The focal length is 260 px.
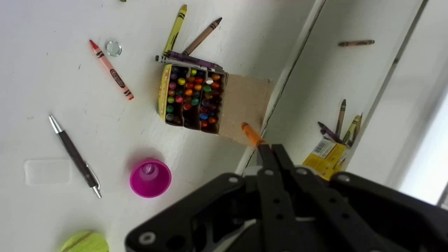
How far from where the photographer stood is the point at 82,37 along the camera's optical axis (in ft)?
1.098

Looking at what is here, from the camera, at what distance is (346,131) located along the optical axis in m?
0.545

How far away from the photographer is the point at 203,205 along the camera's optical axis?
0.326 feet

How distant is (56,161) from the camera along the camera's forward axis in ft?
1.167

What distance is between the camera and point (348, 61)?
0.504 m

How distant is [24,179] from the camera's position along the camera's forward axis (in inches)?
13.65

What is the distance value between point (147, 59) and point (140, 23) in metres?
0.048

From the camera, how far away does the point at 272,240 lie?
7.6cm

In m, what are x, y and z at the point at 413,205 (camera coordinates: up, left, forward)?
(-0.030, -0.073, 0.101)

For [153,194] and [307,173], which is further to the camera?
[153,194]

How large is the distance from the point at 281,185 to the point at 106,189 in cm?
35.4

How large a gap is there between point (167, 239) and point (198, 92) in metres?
0.234

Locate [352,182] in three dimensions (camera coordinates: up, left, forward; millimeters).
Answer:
(-24, -58, 117)

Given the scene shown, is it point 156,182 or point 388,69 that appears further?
point 388,69

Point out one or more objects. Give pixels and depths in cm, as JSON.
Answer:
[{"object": "pen", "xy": [75, 157], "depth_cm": 35.8}, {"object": "pink cup", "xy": [149, 178], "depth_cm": 40.7}]

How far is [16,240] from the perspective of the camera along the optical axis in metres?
0.360

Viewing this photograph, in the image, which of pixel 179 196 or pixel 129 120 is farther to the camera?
pixel 179 196

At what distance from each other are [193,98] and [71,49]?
177 millimetres
